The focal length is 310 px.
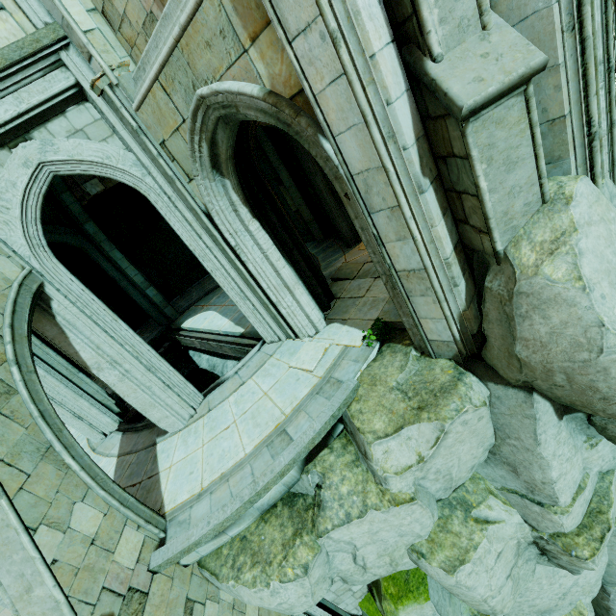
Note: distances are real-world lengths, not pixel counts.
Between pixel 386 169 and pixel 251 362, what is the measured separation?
20.1ft

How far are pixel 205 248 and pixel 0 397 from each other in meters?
4.20

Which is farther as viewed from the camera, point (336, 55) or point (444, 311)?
point (444, 311)

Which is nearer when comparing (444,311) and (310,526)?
(444,311)

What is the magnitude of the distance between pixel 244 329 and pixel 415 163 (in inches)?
308

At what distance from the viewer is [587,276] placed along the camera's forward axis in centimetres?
309

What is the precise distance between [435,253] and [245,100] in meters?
3.15

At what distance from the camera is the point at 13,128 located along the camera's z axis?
204 inches

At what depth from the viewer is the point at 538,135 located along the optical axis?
310 cm

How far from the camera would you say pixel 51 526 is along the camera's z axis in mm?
4074

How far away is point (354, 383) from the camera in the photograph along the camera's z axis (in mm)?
5598

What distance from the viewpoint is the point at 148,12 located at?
449cm

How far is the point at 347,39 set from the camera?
288 cm

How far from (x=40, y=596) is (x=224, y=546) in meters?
2.63

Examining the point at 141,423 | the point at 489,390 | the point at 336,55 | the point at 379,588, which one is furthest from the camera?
the point at 141,423

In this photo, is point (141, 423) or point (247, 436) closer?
point (247, 436)

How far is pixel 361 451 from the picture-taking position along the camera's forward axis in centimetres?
516

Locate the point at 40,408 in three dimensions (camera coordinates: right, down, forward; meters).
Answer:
(-4.01, 1.51, 4.62)

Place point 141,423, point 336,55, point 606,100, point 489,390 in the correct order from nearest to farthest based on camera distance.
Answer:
1. point 336,55
2. point 489,390
3. point 606,100
4. point 141,423

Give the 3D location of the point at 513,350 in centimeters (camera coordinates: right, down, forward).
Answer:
(267, 56, 400)

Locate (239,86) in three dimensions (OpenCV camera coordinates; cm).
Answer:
(-85, -274, 380)

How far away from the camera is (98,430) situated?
9.14m

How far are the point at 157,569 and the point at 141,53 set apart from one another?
836cm
